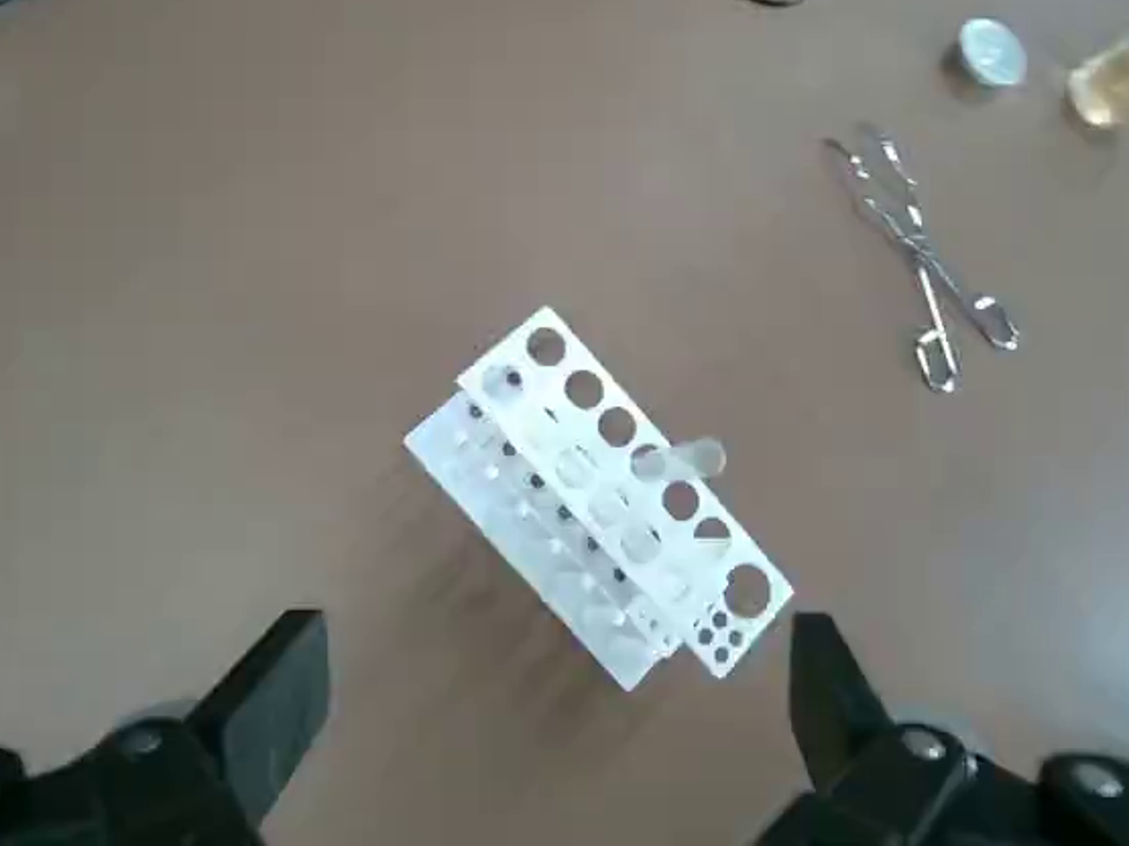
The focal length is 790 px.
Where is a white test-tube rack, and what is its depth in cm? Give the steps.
Pixel: (548, 454)
Opposite edges: (482, 358), (746, 648)
Apparent span = √((746 − 482)² + (648 − 358)²) = 392 px
Actual span ≈ 22.0 cm
Depth = focal length × actual span / apparent span = 790 × 22.0 / 392 = 44.3 cm
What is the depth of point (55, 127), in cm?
48.3
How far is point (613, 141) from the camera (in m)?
0.602
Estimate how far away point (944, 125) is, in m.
0.710
